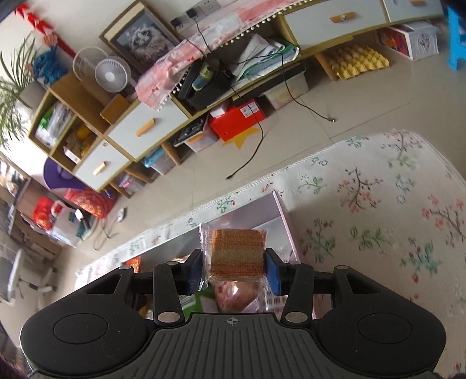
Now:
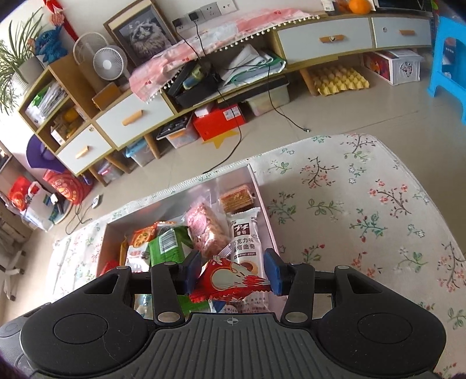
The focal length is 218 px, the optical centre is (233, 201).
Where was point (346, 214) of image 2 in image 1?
[396, 246]
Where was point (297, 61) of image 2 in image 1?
[310, 45]
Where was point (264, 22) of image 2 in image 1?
[268, 8]
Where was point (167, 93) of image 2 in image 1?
[177, 97]
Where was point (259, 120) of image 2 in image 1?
[280, 113]
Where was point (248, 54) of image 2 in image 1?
[257, 45]
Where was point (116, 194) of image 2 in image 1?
[141, 205]
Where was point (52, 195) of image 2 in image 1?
[77, 211]
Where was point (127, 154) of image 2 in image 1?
[146, 165]
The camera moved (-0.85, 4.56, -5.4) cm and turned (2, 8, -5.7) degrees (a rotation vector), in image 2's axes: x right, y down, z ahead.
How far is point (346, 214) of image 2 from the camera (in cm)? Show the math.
Same point in image 1: (396, 246)
Lens distortion: too large to triangulate
Depth ≈ 22.6 cm
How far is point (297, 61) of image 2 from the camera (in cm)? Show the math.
Same point in image 1: (310, 45)
Lens distortion: too large to triangulate
Depth ≈ 75.5 cm
